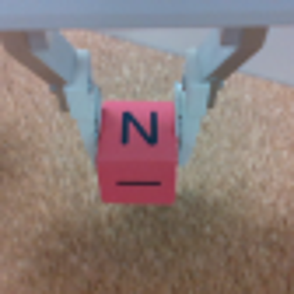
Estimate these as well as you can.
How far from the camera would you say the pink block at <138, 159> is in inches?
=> I'd say 6.7 inches.
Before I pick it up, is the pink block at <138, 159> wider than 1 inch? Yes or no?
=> Yes.
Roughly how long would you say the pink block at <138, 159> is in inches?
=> About 2.0 inches.
